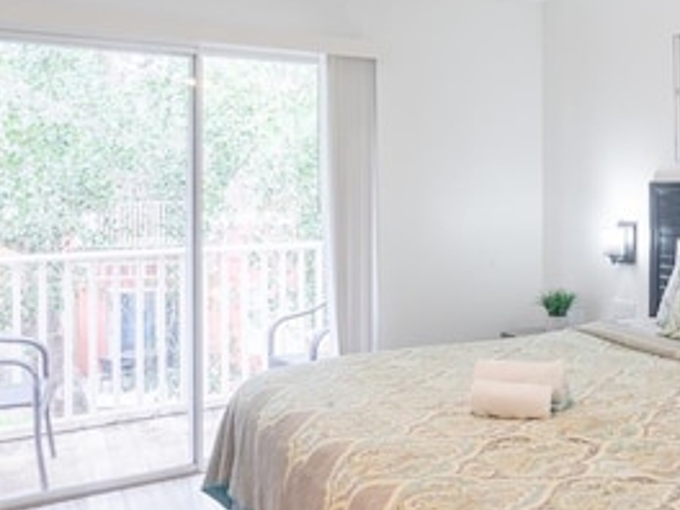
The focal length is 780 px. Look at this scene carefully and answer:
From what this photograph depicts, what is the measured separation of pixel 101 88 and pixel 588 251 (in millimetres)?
2658

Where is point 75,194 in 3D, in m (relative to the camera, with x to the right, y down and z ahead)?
(-1.19, -0.30, 4.02)

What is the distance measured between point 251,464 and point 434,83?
2580mm

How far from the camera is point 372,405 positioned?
2.36 m

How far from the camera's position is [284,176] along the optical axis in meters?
4.30

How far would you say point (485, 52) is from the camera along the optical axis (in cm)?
451

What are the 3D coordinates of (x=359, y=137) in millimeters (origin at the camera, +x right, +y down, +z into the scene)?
(122, -638, 4231)

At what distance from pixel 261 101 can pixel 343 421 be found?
7.78ft

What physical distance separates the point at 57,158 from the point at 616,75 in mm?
2823

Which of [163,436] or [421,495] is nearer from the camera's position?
[421,495]

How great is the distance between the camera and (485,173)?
4565mm

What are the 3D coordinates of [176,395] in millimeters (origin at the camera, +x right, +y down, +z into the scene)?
(-817, 732, 4492)

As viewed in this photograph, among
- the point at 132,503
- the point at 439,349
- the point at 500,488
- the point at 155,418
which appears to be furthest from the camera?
the point at 155,418

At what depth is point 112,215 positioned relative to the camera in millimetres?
4070

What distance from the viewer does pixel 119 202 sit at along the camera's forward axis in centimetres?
406

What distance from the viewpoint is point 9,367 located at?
162 inches

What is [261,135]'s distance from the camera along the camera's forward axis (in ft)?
13.9

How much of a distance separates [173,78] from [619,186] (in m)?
2.36

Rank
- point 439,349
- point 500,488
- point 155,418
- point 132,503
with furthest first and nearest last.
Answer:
1. point 155,418
2. point 132,503
3. point 439,349
4. point 500,488

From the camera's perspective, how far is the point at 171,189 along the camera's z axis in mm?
4074

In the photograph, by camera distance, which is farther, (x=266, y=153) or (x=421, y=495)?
(x=266, y=153)

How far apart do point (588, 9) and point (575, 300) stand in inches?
66.9

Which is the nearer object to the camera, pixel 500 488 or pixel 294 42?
pixel 500 488
